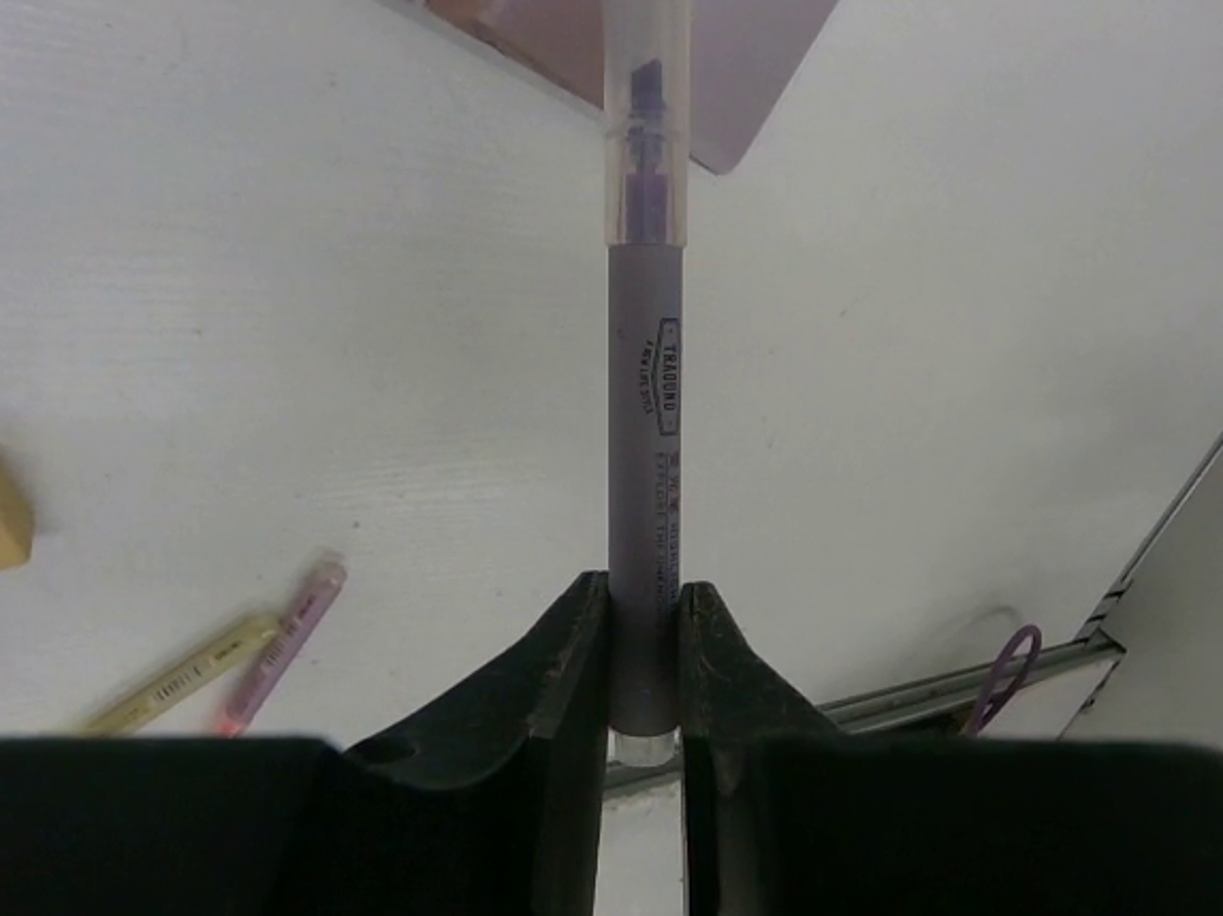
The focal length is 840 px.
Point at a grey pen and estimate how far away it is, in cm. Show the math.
Location: (647, 3)
Endpoints: (609, 368), (679, 368)
Size in pixels = 679 - 609 = 70 px
True size: about 1.0 cm
Depth = focal length * true size / size in pixels = 840 * 1.0 / 70 = 12.0 cm
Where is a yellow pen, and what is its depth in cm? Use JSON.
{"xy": [244, 641], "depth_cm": 31.6}
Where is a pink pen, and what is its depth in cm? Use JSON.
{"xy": [321, 590], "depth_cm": 31.8}
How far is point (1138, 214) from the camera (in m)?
0.406
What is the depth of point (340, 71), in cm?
22.1
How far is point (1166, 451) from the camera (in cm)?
57.7
